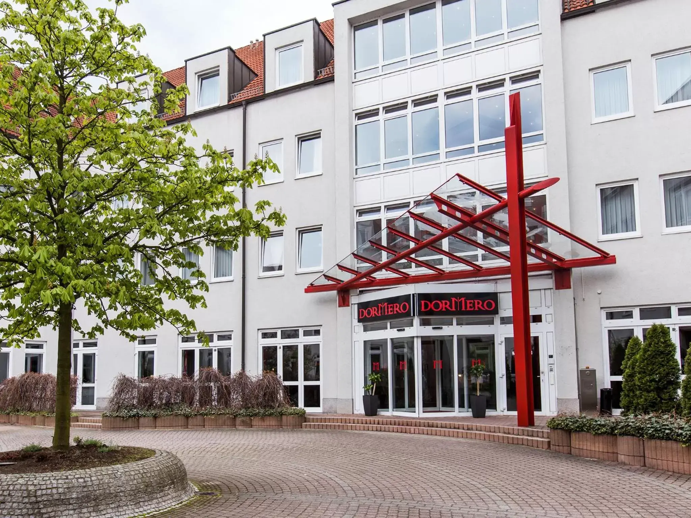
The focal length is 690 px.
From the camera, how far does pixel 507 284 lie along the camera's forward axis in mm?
16312

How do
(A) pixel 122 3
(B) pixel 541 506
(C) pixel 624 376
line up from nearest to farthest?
(B) pixel 541 506
(A) pixel 122 3
(C) pixel 624 376

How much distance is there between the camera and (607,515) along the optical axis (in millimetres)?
7105

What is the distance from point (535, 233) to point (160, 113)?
14756 mm

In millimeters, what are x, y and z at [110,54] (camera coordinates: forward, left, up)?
(8875, 3010, 2613)

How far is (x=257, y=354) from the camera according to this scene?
20.0 meters

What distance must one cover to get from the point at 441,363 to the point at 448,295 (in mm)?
1643

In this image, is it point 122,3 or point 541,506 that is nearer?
point 541,506

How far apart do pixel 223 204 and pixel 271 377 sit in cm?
773

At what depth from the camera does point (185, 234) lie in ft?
29.9

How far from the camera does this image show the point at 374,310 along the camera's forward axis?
1745 cm

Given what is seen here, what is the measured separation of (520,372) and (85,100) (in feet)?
27.9

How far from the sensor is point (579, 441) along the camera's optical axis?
35.9 ft

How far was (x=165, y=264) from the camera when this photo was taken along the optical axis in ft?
32.1

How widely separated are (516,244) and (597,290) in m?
3.45

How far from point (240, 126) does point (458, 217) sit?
9.30 metres

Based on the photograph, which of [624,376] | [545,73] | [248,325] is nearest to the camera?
[624,376]

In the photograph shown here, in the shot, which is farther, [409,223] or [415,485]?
[409,223]

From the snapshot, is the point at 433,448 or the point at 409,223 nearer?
the point at 433,448

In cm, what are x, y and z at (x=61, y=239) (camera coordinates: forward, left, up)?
(817, 334, 22)

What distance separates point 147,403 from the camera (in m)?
17.1

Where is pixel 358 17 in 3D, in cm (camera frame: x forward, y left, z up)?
(1923, -35, 669)

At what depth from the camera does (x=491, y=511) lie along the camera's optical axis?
7.39 meters
